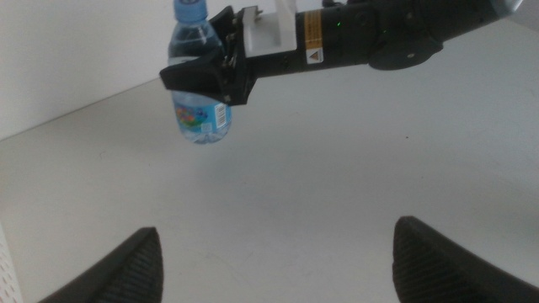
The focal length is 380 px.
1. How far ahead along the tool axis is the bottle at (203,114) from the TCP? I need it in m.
0.281 metres.
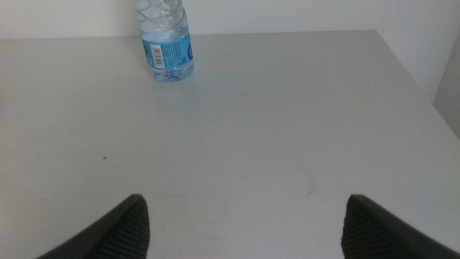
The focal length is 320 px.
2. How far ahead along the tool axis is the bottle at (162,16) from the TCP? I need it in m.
0.338 metres.
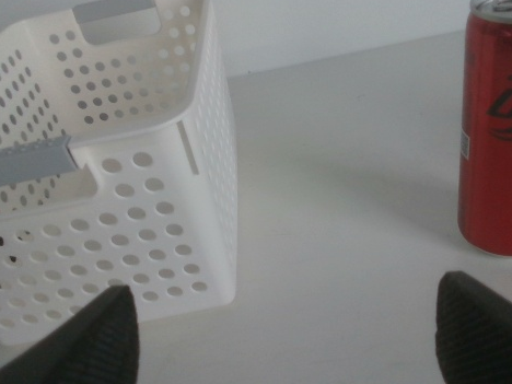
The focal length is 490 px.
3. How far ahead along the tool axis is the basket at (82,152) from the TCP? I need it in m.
0.121 metres.
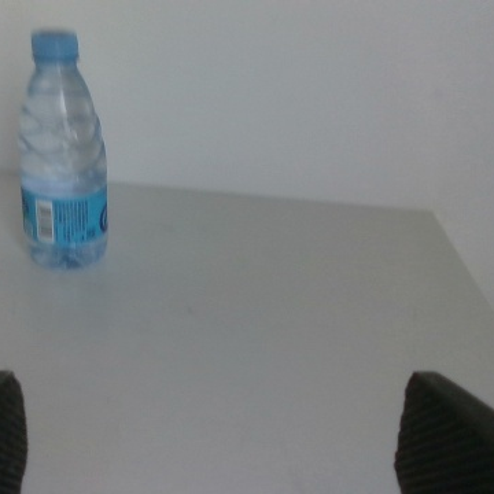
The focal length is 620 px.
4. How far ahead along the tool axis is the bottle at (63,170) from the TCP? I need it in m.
0.338 metres.
